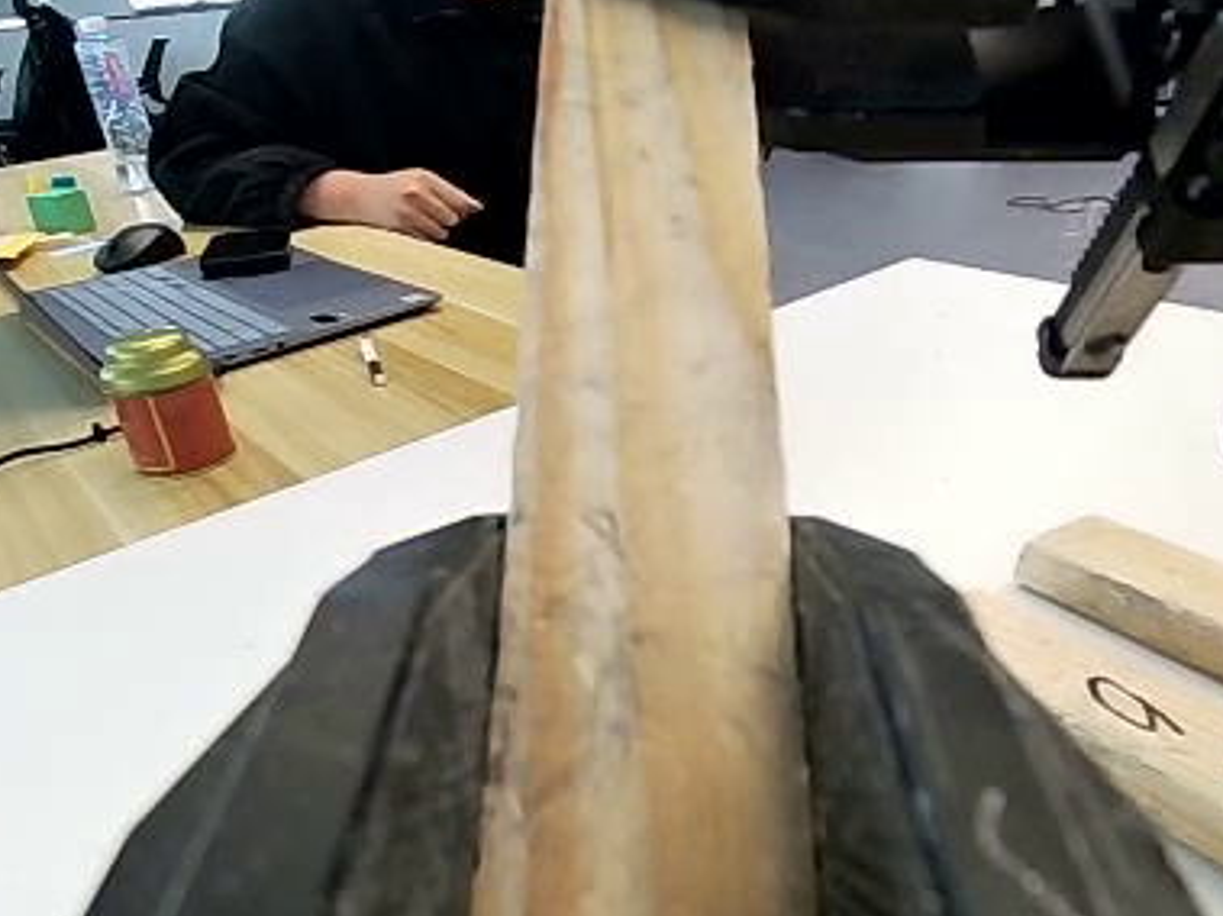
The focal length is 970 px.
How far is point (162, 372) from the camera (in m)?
0.511
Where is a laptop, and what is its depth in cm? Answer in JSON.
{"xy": [240, 324], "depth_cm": 71.3}
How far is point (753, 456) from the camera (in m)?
0.094
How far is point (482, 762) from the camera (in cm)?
8.0
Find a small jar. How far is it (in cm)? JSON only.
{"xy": [159, 382], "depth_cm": 51.0}
